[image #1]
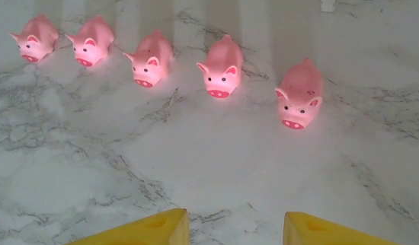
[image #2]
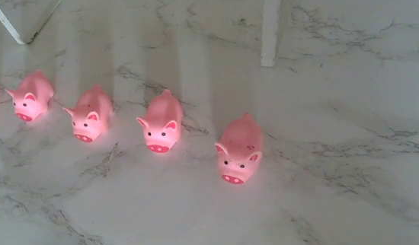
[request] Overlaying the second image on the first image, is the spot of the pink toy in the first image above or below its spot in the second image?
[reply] above
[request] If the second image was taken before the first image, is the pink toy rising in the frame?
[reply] yes
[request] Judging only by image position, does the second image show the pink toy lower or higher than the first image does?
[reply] lower
